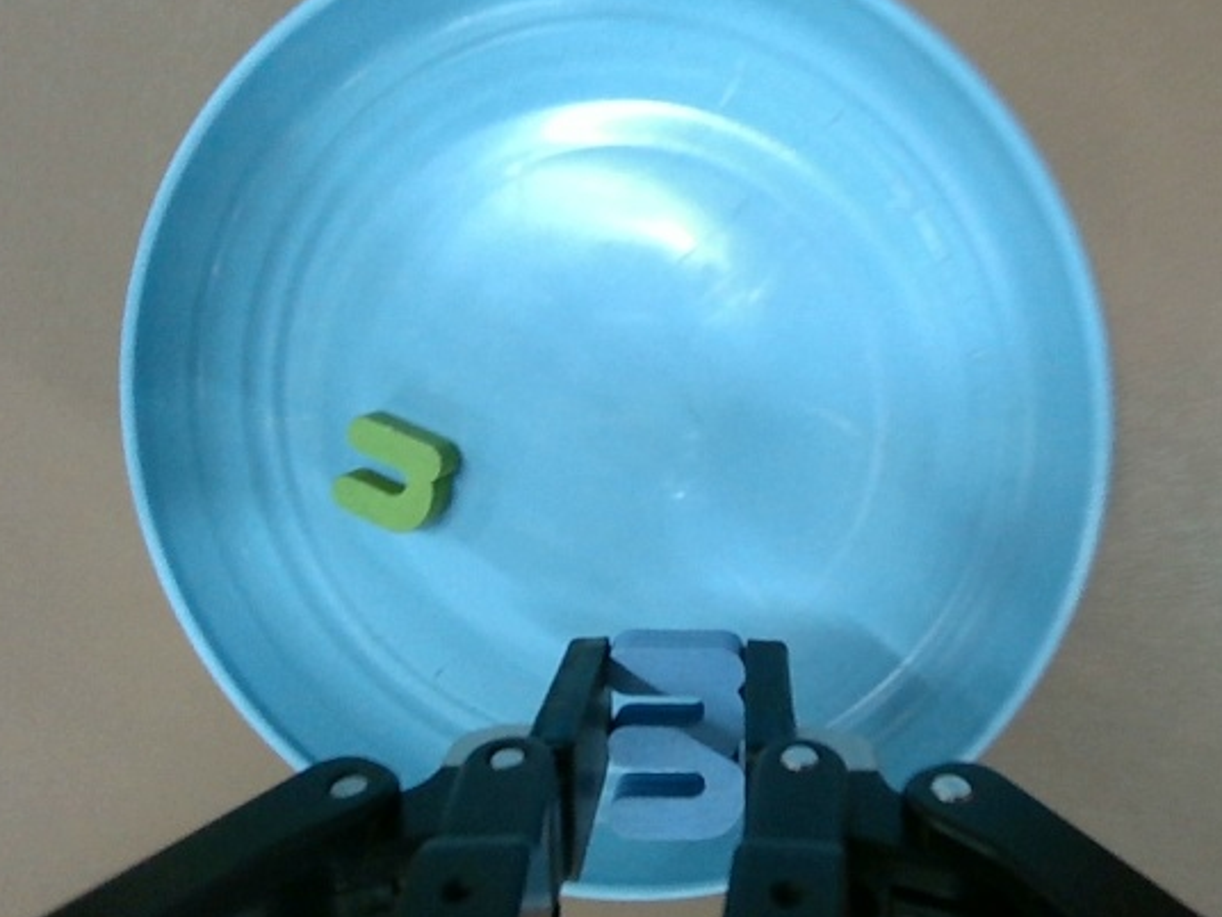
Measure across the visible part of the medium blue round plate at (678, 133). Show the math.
Actual size ≈ 19.3 cm
Edge pixels: (124, 340), (1104, 344)
Size in pixels = √((1104 − 124)² + (344 − 340)²) = 980 px
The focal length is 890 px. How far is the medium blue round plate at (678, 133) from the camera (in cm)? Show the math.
Distance = focal length × actual size / size in pixels = 890 × 19.3 / 980 = 17.5 cm
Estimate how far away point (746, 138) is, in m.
0.180
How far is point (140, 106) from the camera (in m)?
0.198
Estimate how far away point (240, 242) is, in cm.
18.5
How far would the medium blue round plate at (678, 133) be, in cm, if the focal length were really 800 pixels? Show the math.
Distance = focal length × actual size / size in pixels = 800 × 19.3 / 980 = 15.8 cm
